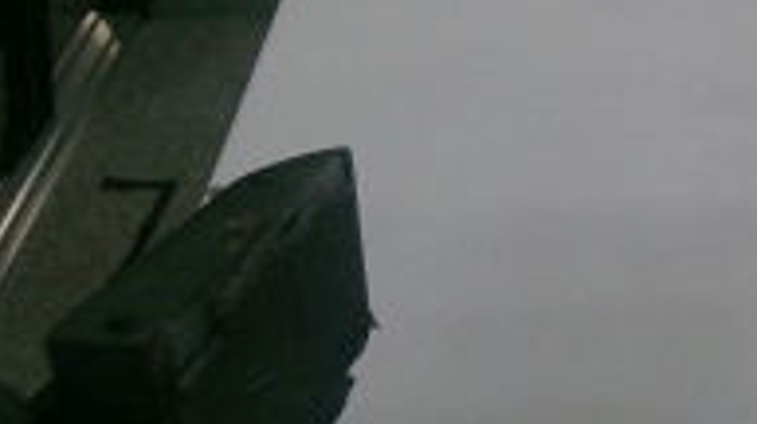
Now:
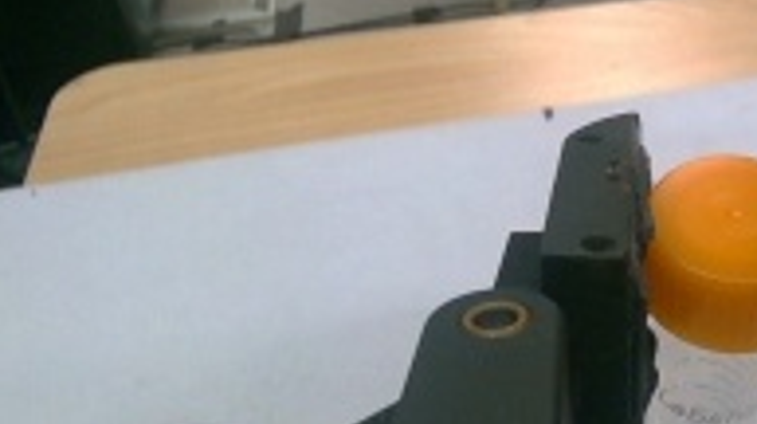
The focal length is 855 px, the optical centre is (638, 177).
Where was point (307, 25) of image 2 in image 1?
out of view
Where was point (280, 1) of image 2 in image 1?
out of view
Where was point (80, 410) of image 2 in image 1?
out of view
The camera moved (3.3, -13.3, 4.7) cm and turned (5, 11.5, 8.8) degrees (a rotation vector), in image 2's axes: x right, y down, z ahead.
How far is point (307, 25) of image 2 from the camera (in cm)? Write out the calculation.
In image 1: out of view, so can't triangulate
Depth by eye ≈ 157.2 cm
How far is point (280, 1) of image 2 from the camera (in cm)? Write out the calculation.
In image 1: out of view, so can't triangulate
Depth by eye ≈ 163.0 cm
